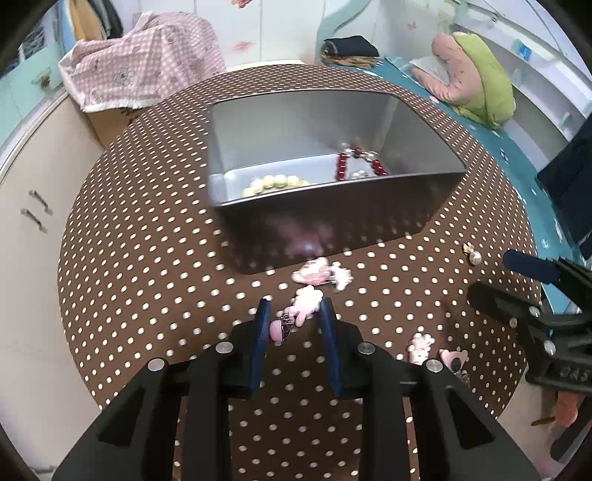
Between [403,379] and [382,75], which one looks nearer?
[403,379]

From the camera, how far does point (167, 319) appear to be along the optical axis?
12.4 cm

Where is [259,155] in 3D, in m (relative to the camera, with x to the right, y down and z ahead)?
(-0.031, -0.076, 0.176)

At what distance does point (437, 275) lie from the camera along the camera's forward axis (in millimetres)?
146

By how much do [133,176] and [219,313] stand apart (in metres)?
0.173

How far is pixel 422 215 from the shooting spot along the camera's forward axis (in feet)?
0.445

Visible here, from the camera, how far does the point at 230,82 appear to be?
28.4cm

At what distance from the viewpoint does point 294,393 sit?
110 millimetres

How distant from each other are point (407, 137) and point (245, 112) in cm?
12.4

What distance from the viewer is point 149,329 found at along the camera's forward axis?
0.119 meters

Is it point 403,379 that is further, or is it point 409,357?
point 409,357

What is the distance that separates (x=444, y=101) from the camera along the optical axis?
95.6cm

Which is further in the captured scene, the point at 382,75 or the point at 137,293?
the point at 382,75

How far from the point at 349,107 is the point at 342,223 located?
0.104 meters

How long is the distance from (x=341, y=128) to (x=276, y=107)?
0.200 ft

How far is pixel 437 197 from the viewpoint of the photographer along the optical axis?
12.0 cm

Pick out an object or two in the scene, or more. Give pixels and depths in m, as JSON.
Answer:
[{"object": "hair clip", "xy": [296, 315], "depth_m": 0.123}]

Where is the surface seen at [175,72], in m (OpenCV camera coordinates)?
(-0.424, -0.610, 0.533)
